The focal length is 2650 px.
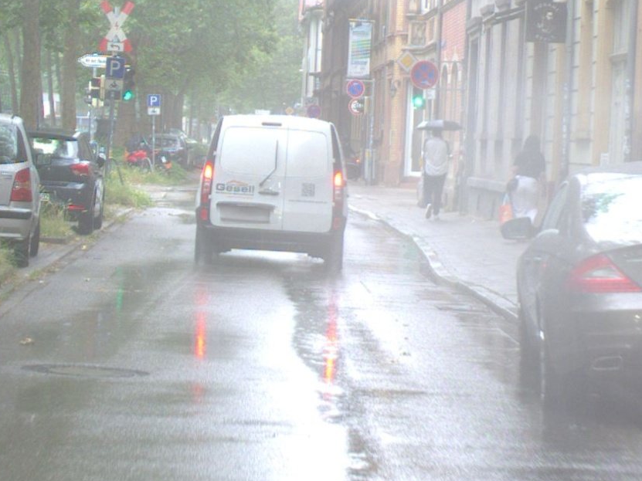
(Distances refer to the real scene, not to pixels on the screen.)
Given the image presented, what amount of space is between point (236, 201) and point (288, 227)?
66 cm

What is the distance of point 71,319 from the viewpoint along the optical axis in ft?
67.2

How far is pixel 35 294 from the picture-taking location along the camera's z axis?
75.2 feet

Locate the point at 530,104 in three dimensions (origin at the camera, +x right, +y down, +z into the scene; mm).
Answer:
(3778, -2429, 47682)

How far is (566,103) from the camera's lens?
43.7 m

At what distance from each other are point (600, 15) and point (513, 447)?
25347mm

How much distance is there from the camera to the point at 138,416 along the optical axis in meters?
13.8

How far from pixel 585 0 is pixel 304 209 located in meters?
10.9

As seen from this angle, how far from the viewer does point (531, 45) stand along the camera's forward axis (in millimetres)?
47803

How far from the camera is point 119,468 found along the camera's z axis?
11.8 meters

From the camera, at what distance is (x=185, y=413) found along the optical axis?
14388 mm

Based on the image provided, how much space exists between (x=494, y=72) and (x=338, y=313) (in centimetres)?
2652

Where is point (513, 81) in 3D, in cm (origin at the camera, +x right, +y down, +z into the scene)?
(372, -306, 5119)

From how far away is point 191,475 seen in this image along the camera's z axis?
1167 centimetres

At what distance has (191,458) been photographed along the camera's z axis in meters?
12.2

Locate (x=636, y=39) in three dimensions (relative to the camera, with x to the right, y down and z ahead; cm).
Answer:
(427, -269, 3575)

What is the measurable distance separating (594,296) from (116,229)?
22067mm

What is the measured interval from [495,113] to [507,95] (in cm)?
360
